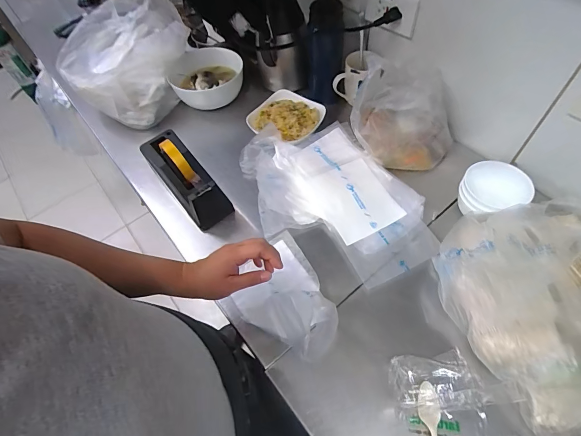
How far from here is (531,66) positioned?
0.674 meters

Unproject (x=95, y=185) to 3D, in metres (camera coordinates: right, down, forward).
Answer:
(-1.110, -0.187, 1.883)

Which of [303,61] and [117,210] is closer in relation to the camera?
[303,61]

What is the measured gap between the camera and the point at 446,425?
1.463 ft

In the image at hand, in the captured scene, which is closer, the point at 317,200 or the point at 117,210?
the point at 317,200

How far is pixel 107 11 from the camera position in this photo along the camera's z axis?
728mm

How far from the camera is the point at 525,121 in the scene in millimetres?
759

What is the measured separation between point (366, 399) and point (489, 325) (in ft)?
0.659

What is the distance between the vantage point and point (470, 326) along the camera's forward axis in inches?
18.80

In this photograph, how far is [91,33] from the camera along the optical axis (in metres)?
0.747

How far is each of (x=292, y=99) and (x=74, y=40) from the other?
51.2 cm

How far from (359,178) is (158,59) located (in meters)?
0.542

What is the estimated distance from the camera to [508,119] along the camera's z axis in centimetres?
76.7

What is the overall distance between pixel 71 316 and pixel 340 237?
1.496 ft

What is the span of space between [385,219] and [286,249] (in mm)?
191

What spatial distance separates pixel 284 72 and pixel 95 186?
1.557 meters

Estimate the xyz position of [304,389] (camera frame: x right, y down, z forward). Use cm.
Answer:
(2.1, 24.9, 48.2)

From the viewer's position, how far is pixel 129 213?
1955mm

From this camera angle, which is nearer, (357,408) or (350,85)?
(357,408)

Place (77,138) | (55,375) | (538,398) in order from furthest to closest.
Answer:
(77,138) > (538,398) > (55,375)

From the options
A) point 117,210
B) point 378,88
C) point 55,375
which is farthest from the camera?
point 117,210

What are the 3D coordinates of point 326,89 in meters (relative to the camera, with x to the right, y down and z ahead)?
(0.094, -0.332, 0.855)

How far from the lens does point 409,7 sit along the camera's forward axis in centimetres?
62.5
